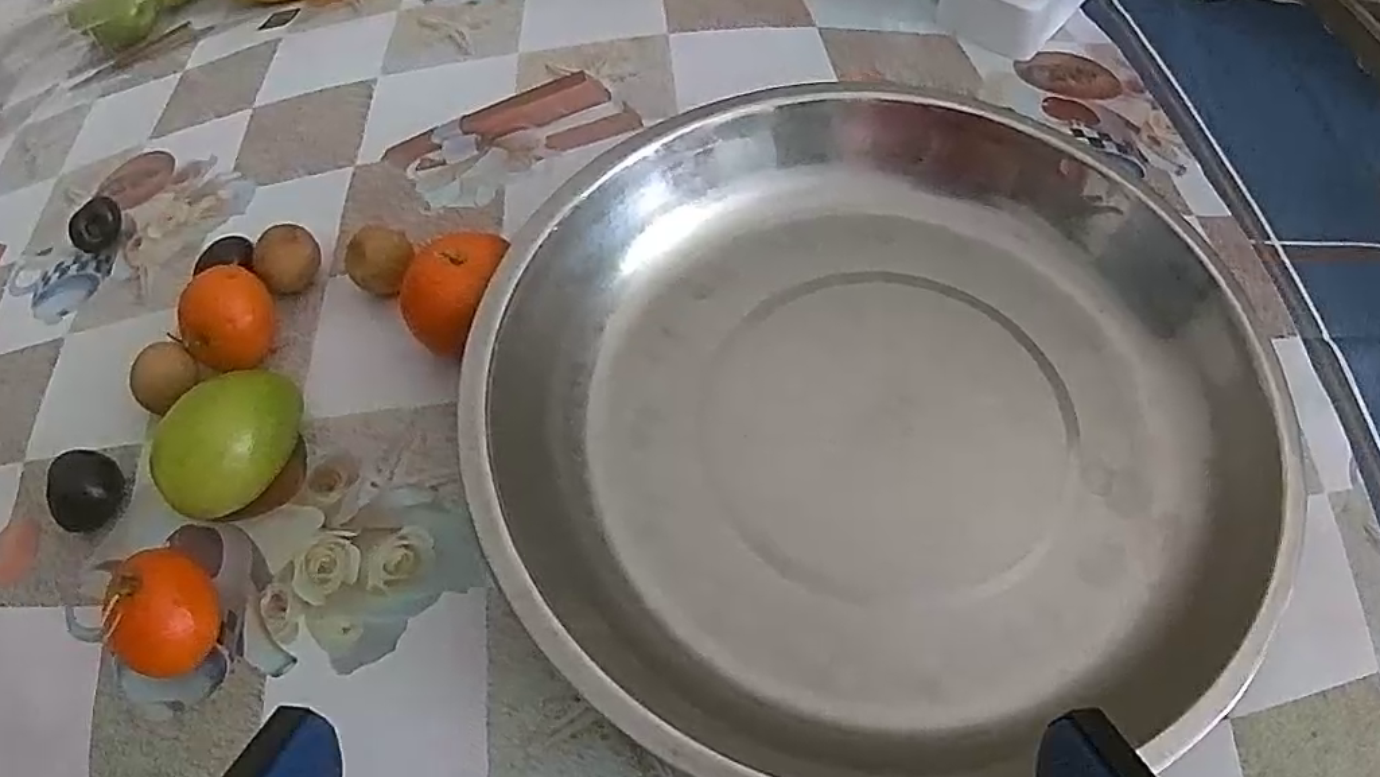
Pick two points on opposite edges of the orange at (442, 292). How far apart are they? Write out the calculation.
True span ~ 3.6 cm
Opposite edges: (420, 342), (469, 232)
Span in pixels = sqrt((469 - 420)**2 + (342 - 232)**2) = 120 px
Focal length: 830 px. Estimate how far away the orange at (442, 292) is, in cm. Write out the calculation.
Distance from the camera = focal length * true span / span in pixels = 830 * 3.6 / 120 = 24.9 cm
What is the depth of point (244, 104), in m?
0.335
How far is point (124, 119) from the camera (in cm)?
34.7
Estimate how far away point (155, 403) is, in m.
0.239
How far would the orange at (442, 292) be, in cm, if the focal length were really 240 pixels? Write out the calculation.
Distance from the camera = focal length * true span / span in pixels = 240 * 3.6 / 120 = 7.2 cm
